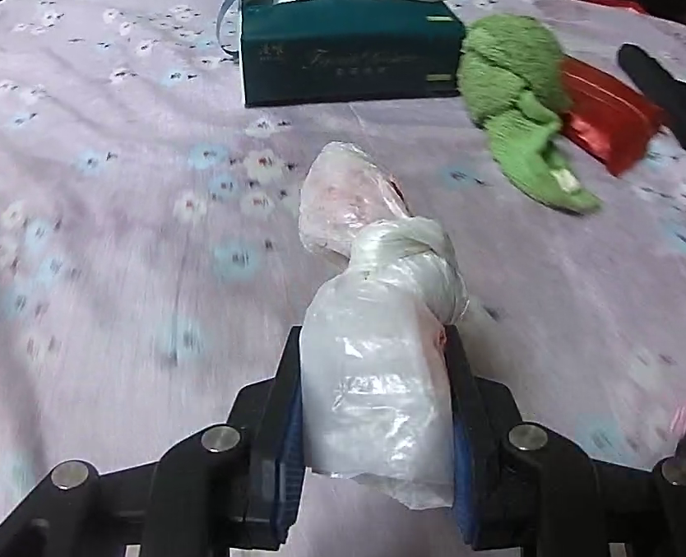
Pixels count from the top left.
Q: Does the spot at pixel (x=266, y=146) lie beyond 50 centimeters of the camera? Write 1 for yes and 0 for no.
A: 0
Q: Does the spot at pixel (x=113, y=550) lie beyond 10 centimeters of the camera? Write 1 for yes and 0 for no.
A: 0
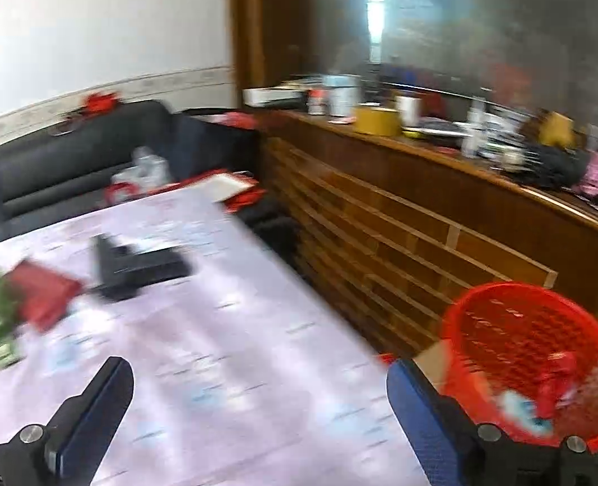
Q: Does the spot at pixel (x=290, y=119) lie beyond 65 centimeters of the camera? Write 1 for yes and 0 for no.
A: 1
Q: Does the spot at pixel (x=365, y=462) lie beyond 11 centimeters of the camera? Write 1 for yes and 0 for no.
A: 1
